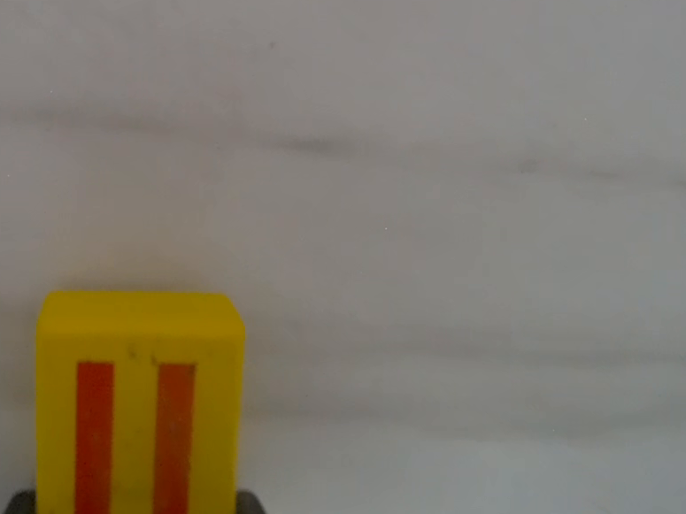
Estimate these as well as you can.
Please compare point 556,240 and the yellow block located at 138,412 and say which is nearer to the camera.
The yellow block located at 138,412.
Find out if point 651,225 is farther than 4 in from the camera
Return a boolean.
True
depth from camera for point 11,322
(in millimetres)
82 mm.
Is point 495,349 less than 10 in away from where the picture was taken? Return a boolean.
True
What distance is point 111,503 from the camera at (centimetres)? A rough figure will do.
8 cm.
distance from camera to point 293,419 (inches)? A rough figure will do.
4 in.
